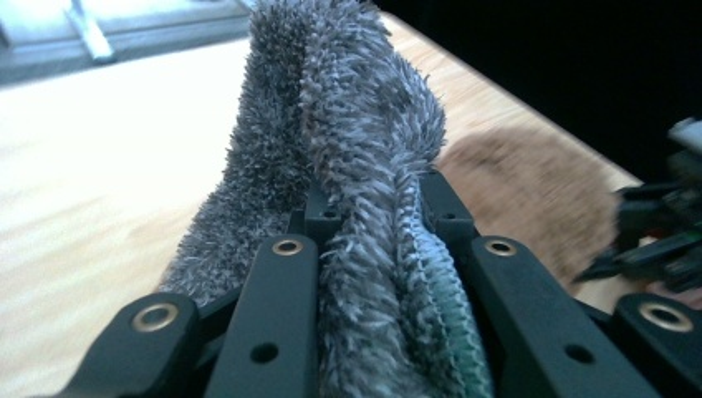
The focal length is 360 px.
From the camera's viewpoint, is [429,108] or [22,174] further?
[22,174]

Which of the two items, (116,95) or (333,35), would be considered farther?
(116,95)

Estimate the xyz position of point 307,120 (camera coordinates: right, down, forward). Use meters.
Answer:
(-0.013, -0.023, 0.105)

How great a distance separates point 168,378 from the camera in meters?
0.048

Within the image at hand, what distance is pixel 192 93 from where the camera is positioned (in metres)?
0.378

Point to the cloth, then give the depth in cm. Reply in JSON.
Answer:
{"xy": [348, 125], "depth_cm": 9.8}

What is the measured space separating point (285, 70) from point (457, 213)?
0.085 metres

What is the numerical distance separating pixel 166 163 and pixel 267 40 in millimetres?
227

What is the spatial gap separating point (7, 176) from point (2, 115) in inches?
3.06

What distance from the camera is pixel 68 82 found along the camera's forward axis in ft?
1.162

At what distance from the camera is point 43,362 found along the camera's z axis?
20.5 cm

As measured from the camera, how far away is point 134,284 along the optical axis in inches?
9.55

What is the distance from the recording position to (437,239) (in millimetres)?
81

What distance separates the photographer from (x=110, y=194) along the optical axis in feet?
0.927

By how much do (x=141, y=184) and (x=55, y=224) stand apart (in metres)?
0.063

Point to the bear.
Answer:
(520, 189)

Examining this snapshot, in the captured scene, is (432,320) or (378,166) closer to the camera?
(432,320)

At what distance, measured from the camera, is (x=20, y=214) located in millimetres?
259

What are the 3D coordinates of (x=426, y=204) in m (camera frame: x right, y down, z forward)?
(0.019, 0.001, 0.090)
